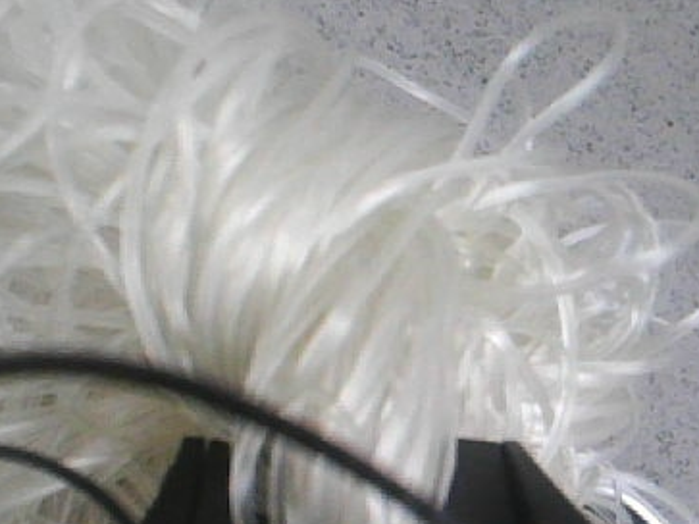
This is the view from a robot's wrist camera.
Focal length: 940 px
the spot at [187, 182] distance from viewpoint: 0.119 m
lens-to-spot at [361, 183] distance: 0.118 m
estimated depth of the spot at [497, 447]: 0.109 m
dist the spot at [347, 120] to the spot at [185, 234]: 0.026 m
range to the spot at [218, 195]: 0.117 m
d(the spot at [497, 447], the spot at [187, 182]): 0.050 m
